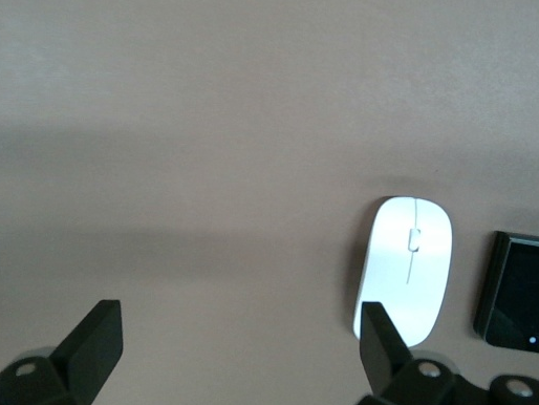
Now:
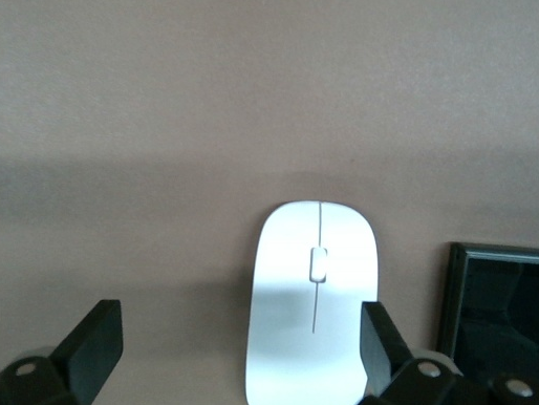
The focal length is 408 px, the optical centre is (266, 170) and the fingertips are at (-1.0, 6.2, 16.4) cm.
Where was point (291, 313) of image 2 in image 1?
[394, 270]
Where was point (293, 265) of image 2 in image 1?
[397, 239]
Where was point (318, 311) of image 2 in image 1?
[412, 270]
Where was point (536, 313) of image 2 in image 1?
out of view
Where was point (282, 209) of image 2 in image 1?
[390, 201]
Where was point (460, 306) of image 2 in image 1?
[502, 273]
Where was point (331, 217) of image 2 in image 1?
[423, 209]
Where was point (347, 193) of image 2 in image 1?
[432, 192]
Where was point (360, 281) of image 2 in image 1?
[439, 253]
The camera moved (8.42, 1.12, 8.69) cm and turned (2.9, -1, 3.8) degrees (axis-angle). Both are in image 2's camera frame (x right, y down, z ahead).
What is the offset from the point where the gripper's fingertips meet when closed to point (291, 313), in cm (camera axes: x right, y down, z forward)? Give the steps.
Match in image 1: (394, 270)
Lens distortion: small
With the camera's turn undone = (394, 270) rotated by (-2.9, 1, -3.8) degrees = (411, 284)
Shift in x = 411 − 291 = 120 px
Pixels from centre = 411 − 266 = 145 px
Depth = (focal length × move right − pixels from centre × move ahead) ÷ shift = (408 × 8.42 − 145 × 8.69) ÷ 120 = (3435.36 − 1260.05) ÷ 120 = 2175.31 ÷ 120 = 18.1 cm
Right of the camera = (x − centre x) × depth ÷ focal length = (291 − 266) × 18.1 ÷ 408 = 1.1 cm
Down from the camera = (y − centre y) × depth ÷ focal length = (313 − 170) × 18.1 ÷ 408 = 6.3 cm
Offset = (right, down, depth) − fingertips = (1.1, 6.3, 18.1) − (-1.0, 6.2, 16.4) = (2.1, 0.1, 1.7) cm
Between the fingers? no
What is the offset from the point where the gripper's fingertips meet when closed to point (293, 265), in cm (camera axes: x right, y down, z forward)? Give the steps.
Match in image 1: (397, 239)
Lens distortion: small
With the camera's turn undone = (397, 239) rotated by (-2.9, 1, -3.8) degrees = (411, 252)
Shift in x = 411 − 293 = 118 px
Pixels from centre = 411 − 266 = 145 px
Depth = (focal length × move right − pixels from centre × move ahead) ÷ shift = (408 × 8.42 − 145 × 8.69) ÷ 118 = (3435.36 − 1260.05) ÷ 118 = 2175.31 ÷ 118 = 18.4 cm
Right of the camera = (x − centre x) × depth ÷ focal length = (293 − 266) × 18.4 ÷ 408 = 1.2 cm
Down from the camera = (y − centre y) × depth ÷ focal length = (265 − 170) × 18.4 ÷ 408 = 4.3 cm
Offset = (right, down, depth) − fingertips = (1.2, 4.3, 18.4) − (-1.0, 6.2, 16.4) = (2.2, -1.9, 2.0) cm
Between the fingers? no
